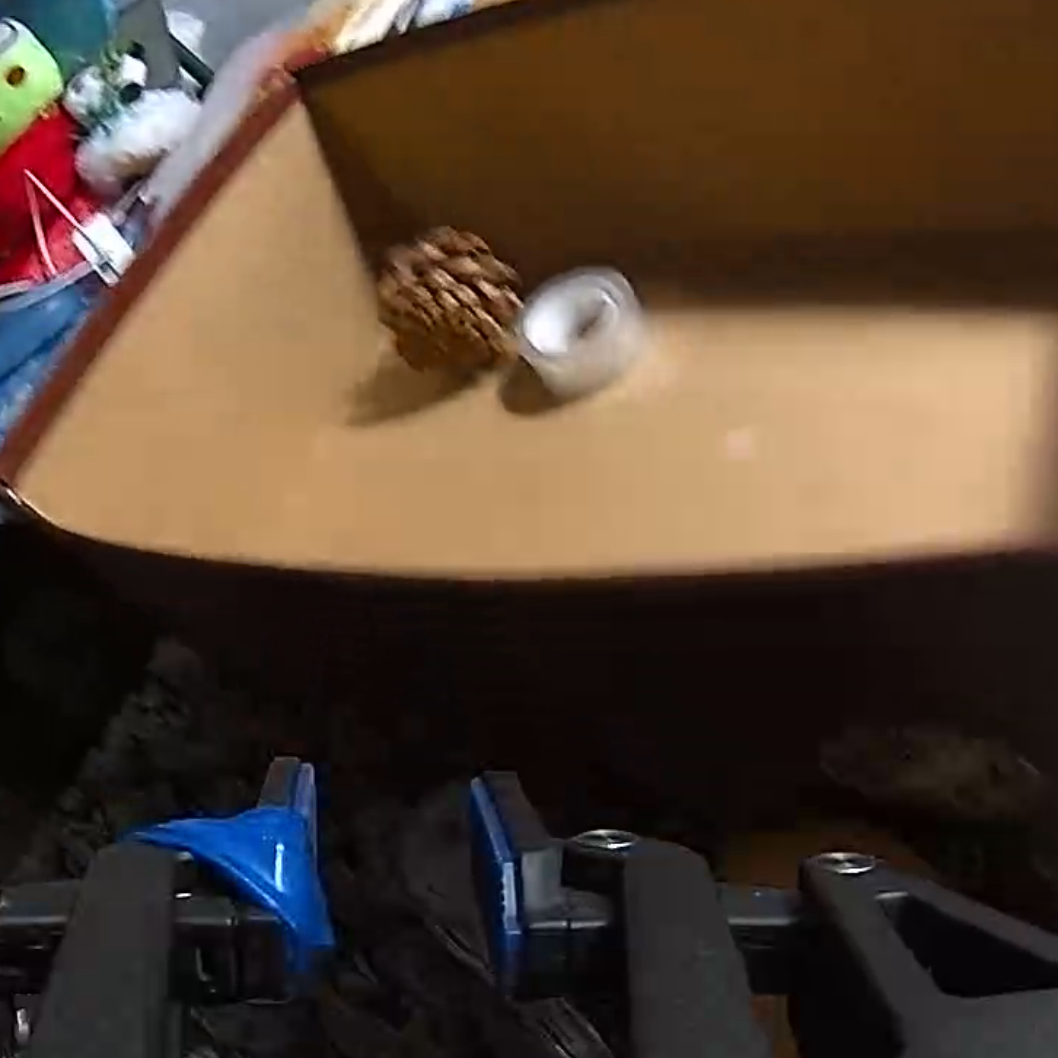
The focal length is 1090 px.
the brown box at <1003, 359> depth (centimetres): 26.0
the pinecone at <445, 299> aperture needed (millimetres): 48
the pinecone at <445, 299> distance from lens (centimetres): 35.1
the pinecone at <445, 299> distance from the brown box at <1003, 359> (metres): 0.176
